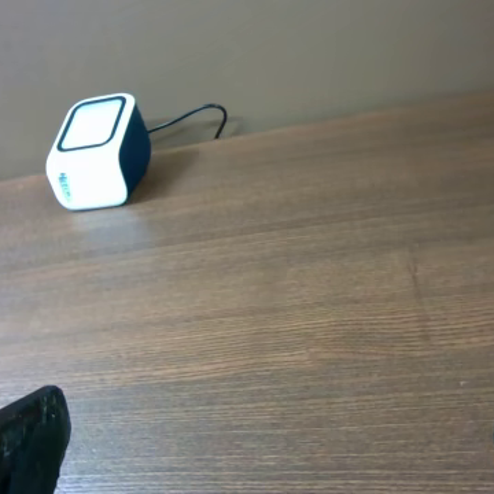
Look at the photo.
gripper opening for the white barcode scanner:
11.1 centimeters
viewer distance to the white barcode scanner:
46.7 centimeters
